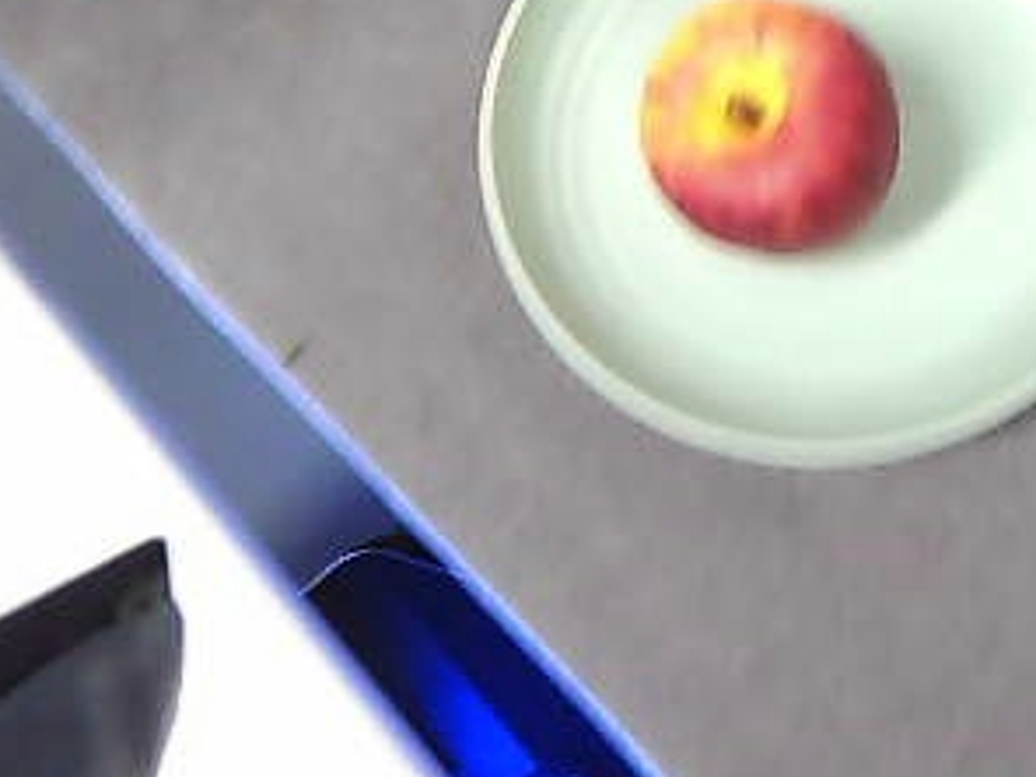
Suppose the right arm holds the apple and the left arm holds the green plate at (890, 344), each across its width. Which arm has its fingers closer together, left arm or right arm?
Right arm.
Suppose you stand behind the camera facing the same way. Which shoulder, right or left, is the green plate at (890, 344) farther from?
Left.
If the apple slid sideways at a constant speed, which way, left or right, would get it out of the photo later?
Left.
